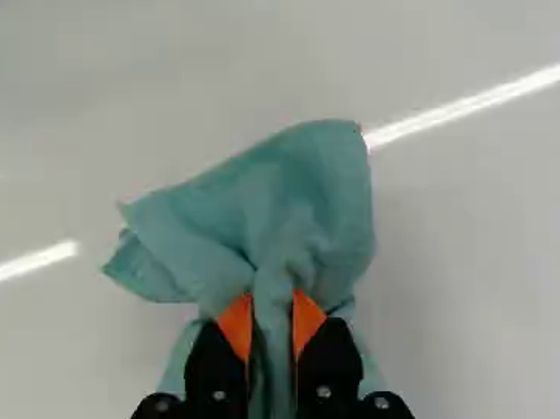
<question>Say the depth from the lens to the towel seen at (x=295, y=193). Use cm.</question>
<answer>14.8 cm</answer>
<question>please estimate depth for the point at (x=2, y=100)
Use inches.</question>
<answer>13.9 in</answer>
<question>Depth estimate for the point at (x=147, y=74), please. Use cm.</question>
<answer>35.1 cm</answer>
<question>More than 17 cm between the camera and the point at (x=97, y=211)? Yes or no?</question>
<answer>yes</answer>
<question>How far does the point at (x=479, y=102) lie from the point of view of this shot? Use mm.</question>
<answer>320 mm</answer>
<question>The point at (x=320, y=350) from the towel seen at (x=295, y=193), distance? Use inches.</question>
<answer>2.4 in</answer>
